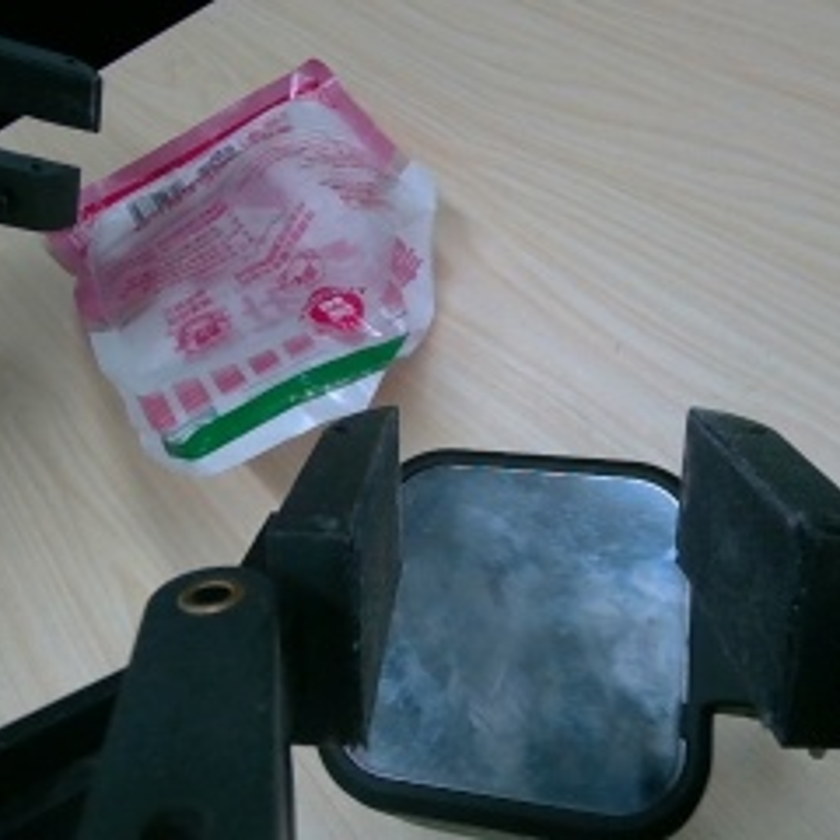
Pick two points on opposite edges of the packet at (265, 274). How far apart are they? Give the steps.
True span ≈ 14.8 cm
Opposite edges: (103, 366), (432, 180)
Span in the image = √((432 - 103)² + (366 - 180)²) = 378 px
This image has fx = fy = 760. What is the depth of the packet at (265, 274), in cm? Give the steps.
Depth = focal length × true span / span in the image = 760 × 14.8 / 378 = 29.8 cm
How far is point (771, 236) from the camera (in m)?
0.30
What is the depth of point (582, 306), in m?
0.30
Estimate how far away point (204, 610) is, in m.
0.07
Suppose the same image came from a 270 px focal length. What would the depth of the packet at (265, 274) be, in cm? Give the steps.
Depth = focal length × true span / span in the image = 270 × 14.8 / 378 = 10.6 cm
